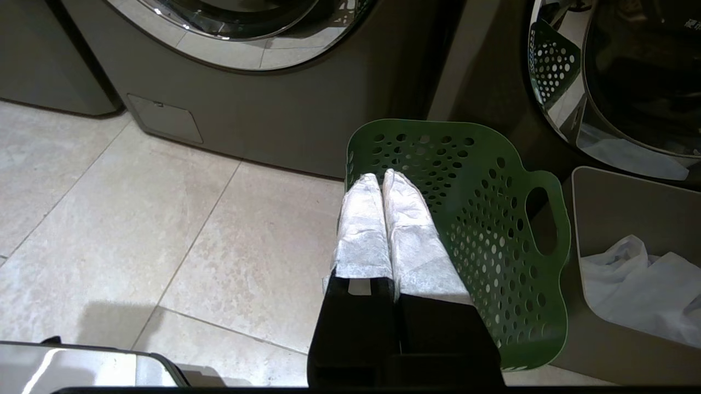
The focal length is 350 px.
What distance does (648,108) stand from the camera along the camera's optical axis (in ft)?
1.582

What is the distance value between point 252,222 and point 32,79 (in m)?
0.660

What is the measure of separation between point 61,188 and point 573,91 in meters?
1.087

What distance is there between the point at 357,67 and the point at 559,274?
44.8 centimetres

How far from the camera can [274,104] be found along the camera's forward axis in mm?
724

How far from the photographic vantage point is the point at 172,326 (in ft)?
2.290

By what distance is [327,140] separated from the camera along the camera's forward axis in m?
0.790

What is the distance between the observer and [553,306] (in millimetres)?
466

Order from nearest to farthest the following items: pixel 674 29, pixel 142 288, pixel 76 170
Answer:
1. pixel 674 29
2. pixel 142 288
3. pixel 76 170

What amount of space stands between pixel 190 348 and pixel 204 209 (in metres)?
0.317

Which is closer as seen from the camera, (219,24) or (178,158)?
(219,24)

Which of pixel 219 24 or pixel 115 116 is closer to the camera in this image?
pixel 219 24

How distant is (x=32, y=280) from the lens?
0.724m

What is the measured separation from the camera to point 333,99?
68.6 cm

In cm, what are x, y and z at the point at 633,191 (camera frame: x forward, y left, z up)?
(59.0, -47.8, 1.2)

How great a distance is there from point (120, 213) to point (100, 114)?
1.072 feet

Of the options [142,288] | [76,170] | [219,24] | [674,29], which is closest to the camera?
[674,29]

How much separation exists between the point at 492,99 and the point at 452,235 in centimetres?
33.8

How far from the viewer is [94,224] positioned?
0.805m

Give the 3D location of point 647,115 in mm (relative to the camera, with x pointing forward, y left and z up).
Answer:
(490, -415, 118)

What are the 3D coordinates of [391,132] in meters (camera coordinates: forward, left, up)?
(0.610, -0.068, 0.114)

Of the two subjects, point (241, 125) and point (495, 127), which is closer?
point (495, 127)

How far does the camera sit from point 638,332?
483 millimetres
